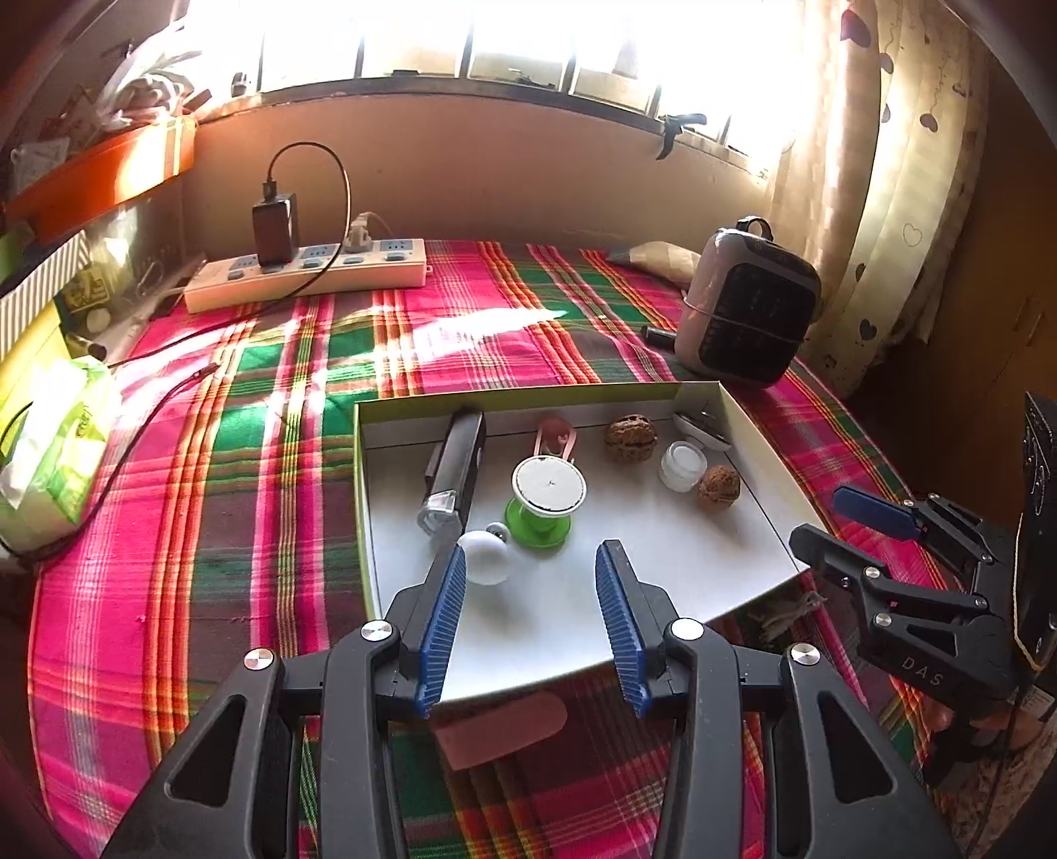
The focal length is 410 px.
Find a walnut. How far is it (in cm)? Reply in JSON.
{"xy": [631, 440], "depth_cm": 22.7}
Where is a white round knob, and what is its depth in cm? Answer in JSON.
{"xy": [484, 557], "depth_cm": 16.4}
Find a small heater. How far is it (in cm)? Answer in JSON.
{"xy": [754, 318], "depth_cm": 28.2}
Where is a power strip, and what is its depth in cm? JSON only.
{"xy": [308, 275], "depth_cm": 31.1}
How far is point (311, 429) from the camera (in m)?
0.22
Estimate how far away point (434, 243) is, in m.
0.44
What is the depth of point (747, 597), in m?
0.19
